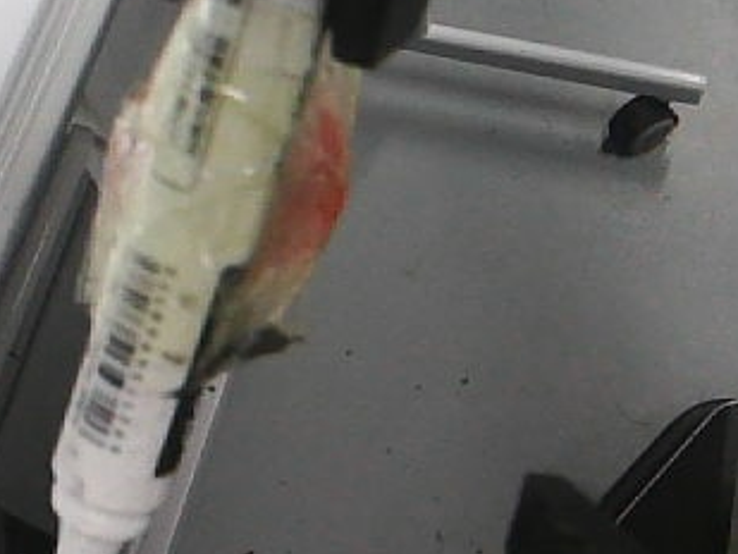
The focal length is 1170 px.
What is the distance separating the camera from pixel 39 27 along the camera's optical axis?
1.012 feet

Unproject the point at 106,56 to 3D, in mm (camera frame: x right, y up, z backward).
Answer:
(-82, 69, -362)

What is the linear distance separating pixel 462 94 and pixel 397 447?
380mm

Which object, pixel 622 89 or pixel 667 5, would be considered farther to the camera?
pixel 667 5

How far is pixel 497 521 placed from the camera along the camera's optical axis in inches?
42.80

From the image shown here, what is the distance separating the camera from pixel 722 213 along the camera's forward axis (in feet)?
3.91

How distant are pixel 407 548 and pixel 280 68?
0.99 m

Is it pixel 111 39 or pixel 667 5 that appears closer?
pixel 111 39

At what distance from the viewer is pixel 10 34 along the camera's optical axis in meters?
0.30

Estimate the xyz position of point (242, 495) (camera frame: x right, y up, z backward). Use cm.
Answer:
(-11.7, -20.2, -109.4)

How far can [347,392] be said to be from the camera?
3.703 feet

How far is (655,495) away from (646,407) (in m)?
0.17

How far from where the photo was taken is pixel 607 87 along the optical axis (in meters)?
1.19

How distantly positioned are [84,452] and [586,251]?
107.4 cm

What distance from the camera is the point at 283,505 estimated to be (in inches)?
42.95

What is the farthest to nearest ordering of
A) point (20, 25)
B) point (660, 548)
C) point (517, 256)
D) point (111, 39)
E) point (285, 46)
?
point (517, 256)
point (660, 548)
point (111, 39)
point (20, 25)
point (285, 46)

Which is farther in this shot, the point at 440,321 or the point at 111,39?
the point at 440,321

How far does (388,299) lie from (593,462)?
24.0 cm

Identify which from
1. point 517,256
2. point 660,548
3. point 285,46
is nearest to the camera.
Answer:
point 285,46

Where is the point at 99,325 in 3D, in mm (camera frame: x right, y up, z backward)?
(-31, -6, -134)

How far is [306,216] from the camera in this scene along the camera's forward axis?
13.7cm

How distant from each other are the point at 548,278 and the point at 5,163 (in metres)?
0.92

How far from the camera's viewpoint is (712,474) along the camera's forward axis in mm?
950
